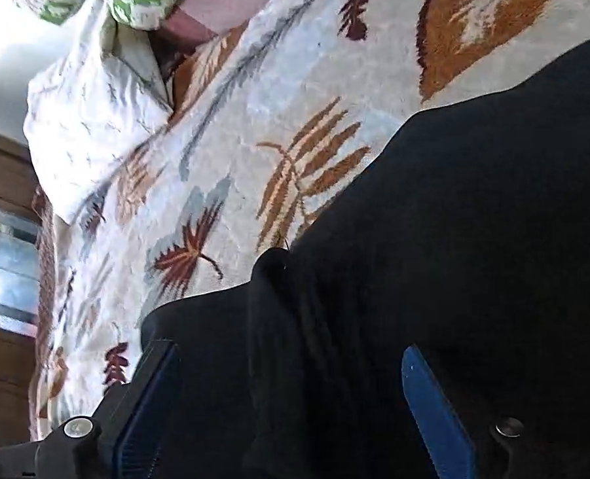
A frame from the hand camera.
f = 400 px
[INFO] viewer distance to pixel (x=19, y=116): 1055 mm
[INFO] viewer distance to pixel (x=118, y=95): 475 mm
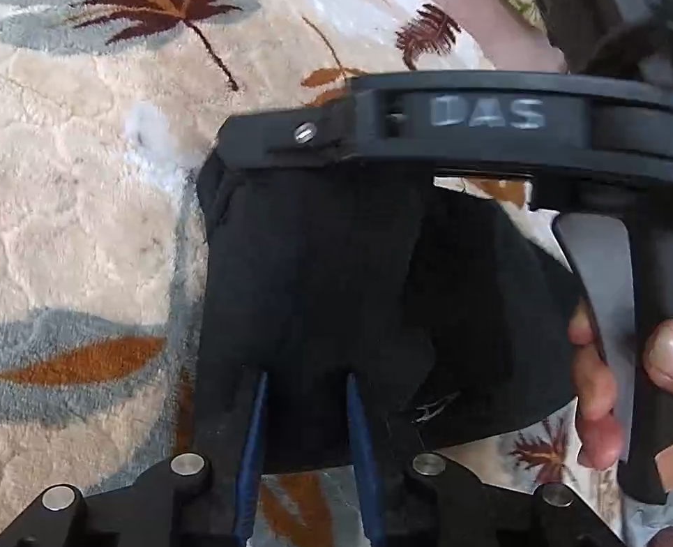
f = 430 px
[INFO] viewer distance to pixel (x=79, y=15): 127 mm
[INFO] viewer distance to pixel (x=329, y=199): 119 mm
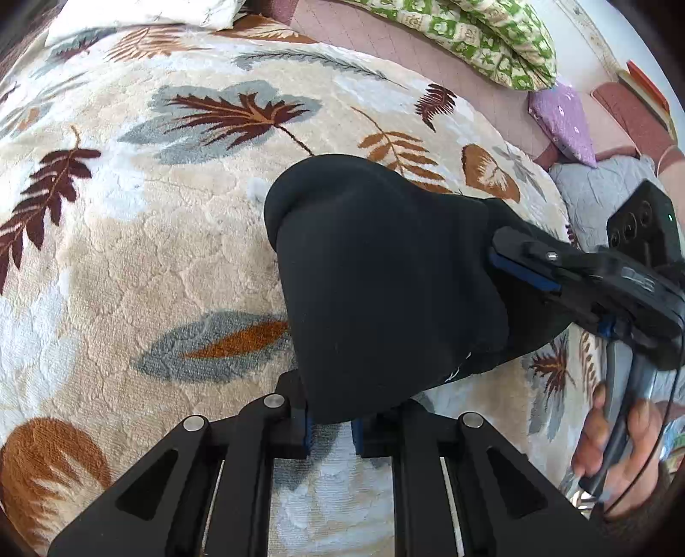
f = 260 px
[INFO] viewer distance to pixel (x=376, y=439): 70 mm
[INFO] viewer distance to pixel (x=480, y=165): 285 mm
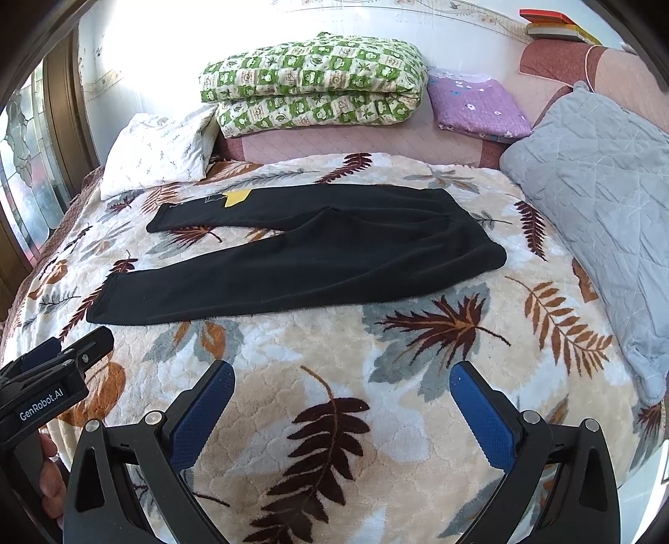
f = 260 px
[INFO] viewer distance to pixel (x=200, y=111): 518 mm
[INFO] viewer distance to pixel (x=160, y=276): 279 mm
